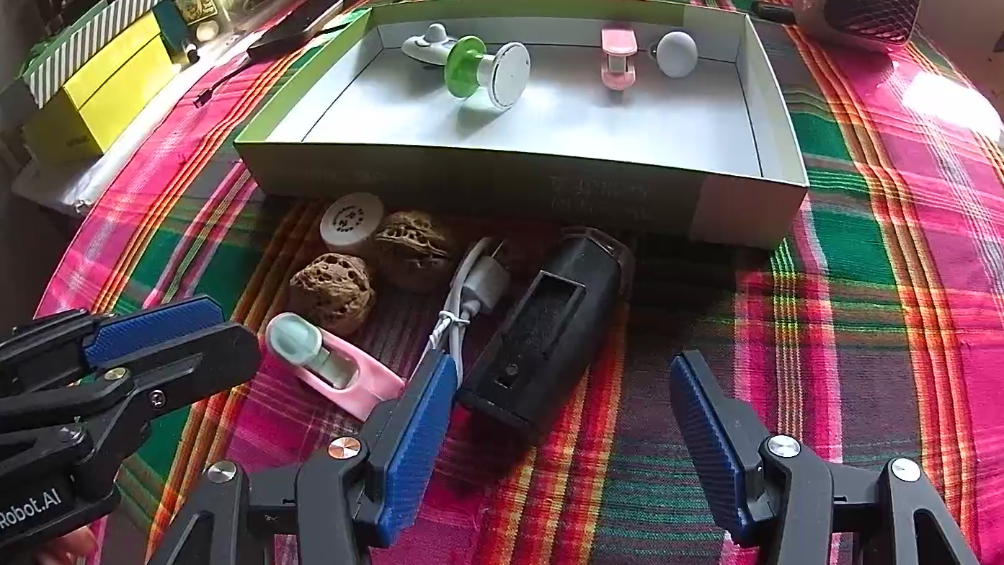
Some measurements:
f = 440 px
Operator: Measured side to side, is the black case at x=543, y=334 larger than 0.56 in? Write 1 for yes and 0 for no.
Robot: 1
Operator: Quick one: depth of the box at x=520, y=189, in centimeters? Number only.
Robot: 15.4
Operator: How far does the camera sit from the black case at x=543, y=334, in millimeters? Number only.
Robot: 117
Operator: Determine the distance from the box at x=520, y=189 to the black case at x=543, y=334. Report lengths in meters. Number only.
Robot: 0.058
